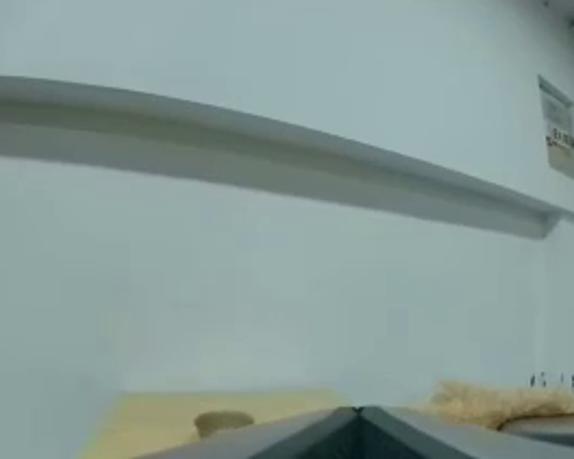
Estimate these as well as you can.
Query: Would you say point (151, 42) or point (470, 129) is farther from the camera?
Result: That's point (470, 129).
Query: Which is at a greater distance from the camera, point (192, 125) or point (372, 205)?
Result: That would be point (372, 205).
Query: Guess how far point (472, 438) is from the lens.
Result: 70 millimeters from the camera.
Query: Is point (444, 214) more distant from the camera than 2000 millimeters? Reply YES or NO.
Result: NO
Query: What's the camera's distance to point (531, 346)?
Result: About 1273 millimeters from the camera.
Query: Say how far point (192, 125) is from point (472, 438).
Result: Roughly 964 millimeters.
